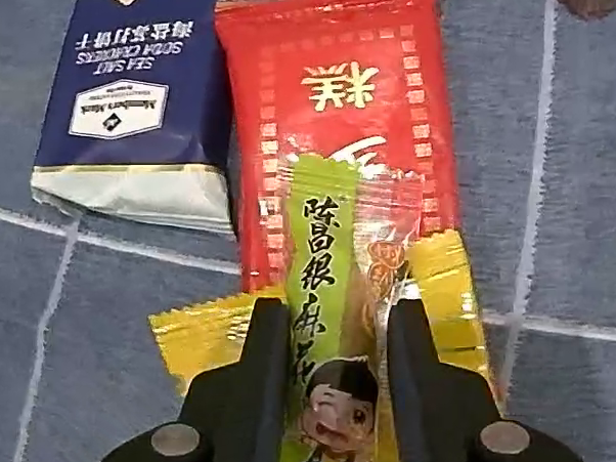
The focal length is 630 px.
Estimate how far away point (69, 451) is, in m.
0.15
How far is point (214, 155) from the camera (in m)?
0.16
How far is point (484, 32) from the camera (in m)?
0.17
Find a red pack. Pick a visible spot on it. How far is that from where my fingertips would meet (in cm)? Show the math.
Where the fingertips would meet: at (341, 332), depth ≈ 12.9 cm
Red pack: at (342, 74), depth ≈ 15.2 cm
Ahead = object depth - fingertip depth = 15.2 - 12.9 = 2.3 cm
Right of the fingertips ≈ 0.0 cm
Down from the fingertips ≈ -5.7 cm
Total distance = √(ahead² + right² + down²) = √(2.3² + 0.0² + (-5.7)²) = 6.1 cm
